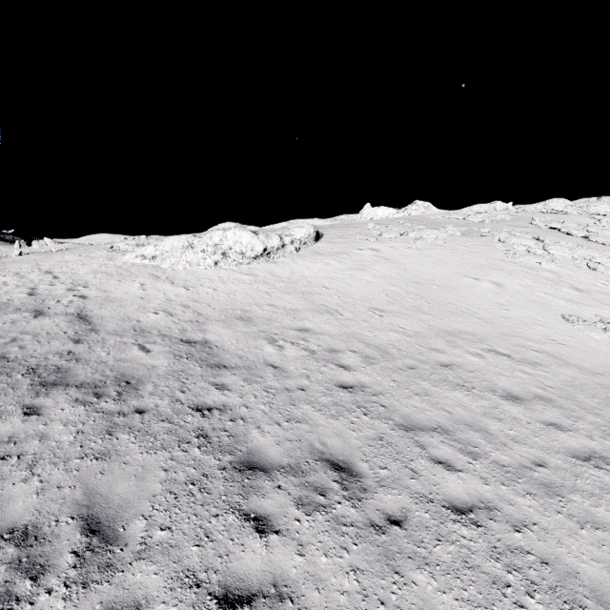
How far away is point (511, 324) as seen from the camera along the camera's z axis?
1440cm

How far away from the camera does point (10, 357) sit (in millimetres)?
9070

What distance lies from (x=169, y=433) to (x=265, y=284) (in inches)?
498

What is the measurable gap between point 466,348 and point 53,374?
45.6 feet

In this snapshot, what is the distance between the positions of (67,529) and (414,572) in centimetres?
512

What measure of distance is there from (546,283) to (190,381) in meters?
21.2

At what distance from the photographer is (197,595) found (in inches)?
153

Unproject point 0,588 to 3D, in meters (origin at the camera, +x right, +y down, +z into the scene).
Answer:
(-3.72, 3.47, 3.73)

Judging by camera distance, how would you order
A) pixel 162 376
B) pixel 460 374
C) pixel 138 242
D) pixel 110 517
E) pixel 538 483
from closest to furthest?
pixel 110 517, pixel 538 483, pixel 162 376, pixel 460 374, pixel 138 242

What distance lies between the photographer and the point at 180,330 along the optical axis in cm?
1208

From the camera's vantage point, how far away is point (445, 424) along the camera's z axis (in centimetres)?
796

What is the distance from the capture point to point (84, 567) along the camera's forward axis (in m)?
4.03

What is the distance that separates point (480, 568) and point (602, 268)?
2405cm

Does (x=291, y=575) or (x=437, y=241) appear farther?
(x=437, y=241)

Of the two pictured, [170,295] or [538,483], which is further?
[170,295]

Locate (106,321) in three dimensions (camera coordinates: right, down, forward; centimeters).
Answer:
(-822, 69, 1262)

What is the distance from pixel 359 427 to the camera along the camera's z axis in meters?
7.48

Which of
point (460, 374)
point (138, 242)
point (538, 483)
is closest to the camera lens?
point (538, 483)

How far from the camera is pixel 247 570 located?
4.22m

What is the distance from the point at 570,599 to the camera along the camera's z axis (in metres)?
4.38

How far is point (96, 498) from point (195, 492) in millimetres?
1543

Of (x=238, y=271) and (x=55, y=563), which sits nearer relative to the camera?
(x=55, y=563)

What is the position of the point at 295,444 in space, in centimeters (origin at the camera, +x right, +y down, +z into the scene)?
(-20, 307, 670)
